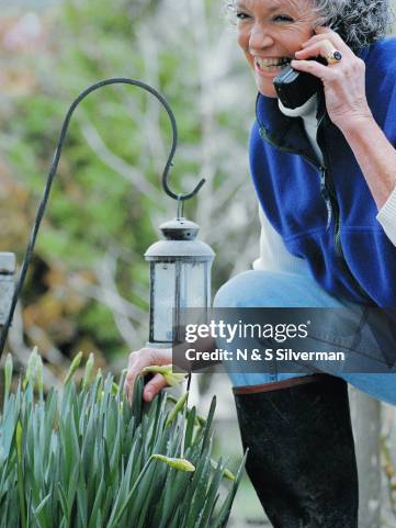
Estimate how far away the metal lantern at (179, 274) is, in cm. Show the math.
Endpoints: (164, 222), (171, 345)
True size ≈ 16.7 cm
Apparent size = √((171 − 164)² + (345 − 222)²) = 123 px
Focal length ≈ 2480 px
Distance = focal length × true size / apparent size = 2480 × 16.7 / 123 = 336.7 cm
